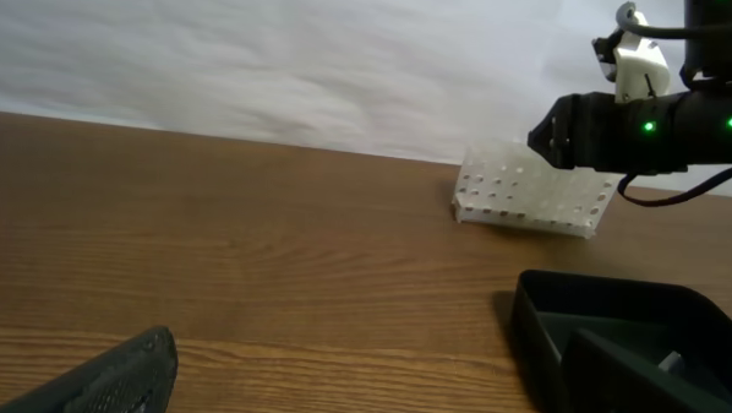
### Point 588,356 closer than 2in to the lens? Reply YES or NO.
NO

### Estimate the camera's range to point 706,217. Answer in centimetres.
61.9cm

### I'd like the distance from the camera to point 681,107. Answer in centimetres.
29.1cm

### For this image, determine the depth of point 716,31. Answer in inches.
10.1in

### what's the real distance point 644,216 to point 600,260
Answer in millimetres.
192mm

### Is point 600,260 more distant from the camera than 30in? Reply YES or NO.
NO

